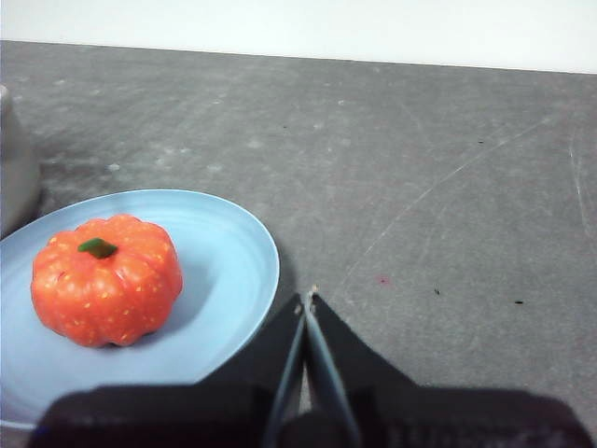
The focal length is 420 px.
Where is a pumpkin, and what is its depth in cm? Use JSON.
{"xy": [106, 284], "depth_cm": 22.4}
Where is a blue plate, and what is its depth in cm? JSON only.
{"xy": [227, 251], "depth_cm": 31.8}
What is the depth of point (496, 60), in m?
0.685
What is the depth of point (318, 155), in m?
0.452
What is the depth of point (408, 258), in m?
0.320
